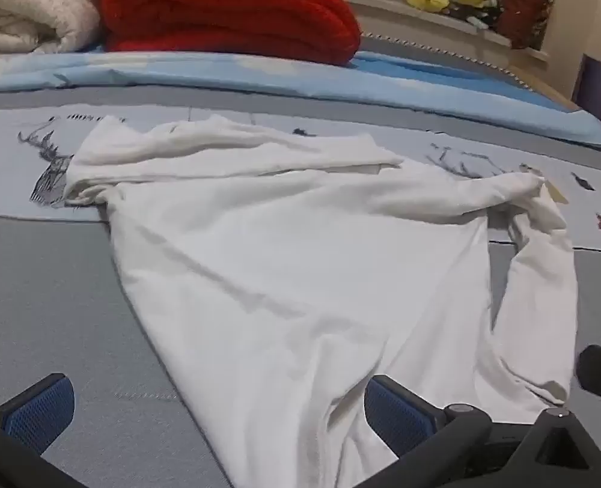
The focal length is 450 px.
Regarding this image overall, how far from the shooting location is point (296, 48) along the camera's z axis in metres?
0.937

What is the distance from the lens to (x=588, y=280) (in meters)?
0.509

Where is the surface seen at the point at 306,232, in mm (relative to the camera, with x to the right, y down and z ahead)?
(6, -11, 444)

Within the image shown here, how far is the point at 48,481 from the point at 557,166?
0.987m

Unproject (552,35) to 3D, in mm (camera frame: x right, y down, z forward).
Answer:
(1030, -820, 1436)

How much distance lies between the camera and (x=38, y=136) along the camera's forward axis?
1.741 ft

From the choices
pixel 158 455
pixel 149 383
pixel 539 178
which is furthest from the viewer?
pixel 539 178

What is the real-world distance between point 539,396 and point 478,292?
0.367 feet

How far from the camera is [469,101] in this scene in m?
0.941

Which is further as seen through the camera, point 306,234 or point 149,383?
point 306,234

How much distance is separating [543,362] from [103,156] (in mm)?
506

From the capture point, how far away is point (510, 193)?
528 millimetres

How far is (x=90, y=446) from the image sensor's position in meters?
0.238

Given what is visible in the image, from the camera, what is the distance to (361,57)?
1119 mm

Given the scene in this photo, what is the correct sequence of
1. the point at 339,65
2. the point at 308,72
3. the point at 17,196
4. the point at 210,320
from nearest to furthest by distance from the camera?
the point at 210,320, the point at 17,196, the point at 308,72, the point at 339,65

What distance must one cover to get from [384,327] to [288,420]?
4.78 inches

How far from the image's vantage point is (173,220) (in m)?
0.412

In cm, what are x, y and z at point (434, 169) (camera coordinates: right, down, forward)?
(20.1, -11.0, 63.9)

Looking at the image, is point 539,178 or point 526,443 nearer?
point 526,443

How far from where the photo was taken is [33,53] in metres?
0.759

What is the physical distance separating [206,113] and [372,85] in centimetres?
38.7

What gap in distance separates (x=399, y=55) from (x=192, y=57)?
0.695 metres

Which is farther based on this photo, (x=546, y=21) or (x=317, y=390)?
(x=546, y=21)
